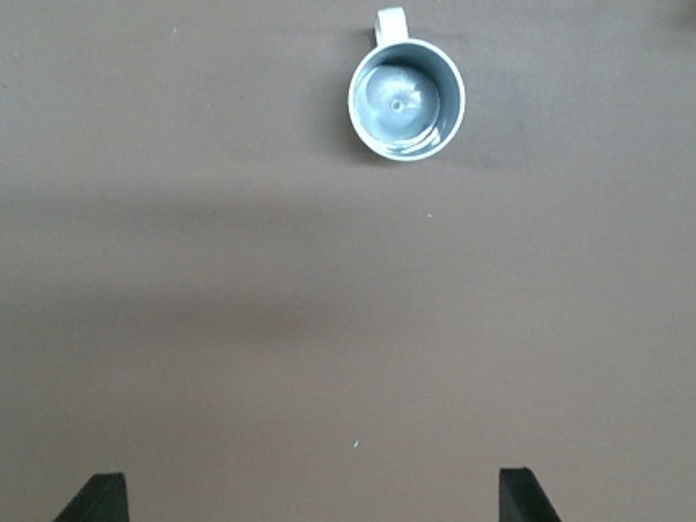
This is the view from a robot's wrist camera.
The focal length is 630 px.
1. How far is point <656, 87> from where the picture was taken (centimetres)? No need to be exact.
52 cm
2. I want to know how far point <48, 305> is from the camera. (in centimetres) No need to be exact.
57 cm
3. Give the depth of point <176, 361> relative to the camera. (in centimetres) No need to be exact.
58 cm
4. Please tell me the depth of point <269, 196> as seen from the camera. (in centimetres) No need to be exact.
55 cm
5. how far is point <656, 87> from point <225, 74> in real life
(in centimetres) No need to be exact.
36 cm
